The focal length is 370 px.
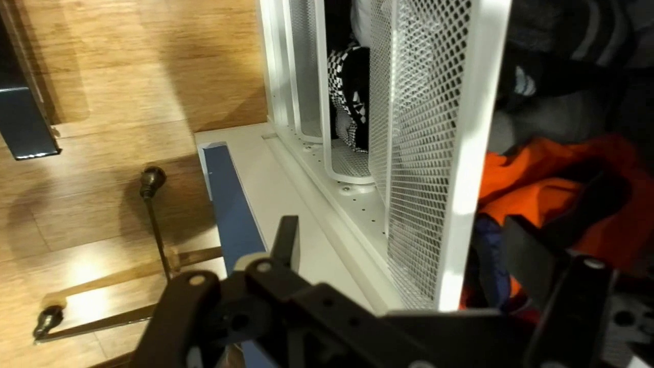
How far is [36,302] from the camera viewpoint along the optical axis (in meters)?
0.910

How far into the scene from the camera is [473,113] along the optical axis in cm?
20.8

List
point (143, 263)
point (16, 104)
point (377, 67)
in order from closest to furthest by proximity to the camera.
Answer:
1. point (377, 67)
2. point (16, 104)
3. point (143, 263)

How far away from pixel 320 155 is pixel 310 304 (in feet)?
1.838

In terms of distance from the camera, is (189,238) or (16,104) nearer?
(16,104)

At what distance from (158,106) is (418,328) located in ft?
2.747

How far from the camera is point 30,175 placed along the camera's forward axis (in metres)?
0.775

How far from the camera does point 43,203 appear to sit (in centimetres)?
80.9

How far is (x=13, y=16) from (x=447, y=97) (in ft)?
2.594

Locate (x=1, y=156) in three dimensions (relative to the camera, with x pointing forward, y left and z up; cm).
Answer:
(74.1, 64.8, 5.9)

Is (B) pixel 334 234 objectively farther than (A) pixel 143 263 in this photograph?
No

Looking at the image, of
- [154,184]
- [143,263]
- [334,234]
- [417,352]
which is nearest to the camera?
[417,352]

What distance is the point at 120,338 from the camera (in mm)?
1050

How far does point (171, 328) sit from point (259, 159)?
2.019 ft

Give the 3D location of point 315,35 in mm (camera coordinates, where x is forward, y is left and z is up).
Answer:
(471, 18, 191)

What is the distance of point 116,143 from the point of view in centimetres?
80.6

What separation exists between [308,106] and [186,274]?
24.17 inches

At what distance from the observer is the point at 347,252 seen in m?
0.432

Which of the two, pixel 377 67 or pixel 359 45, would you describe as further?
pixel 359 45

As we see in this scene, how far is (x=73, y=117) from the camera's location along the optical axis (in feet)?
2.474

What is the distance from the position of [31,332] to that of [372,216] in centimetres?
98.6

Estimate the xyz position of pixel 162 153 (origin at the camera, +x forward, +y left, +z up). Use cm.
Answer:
(84.9, 37.8, 7.6)

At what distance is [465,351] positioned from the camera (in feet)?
0.274
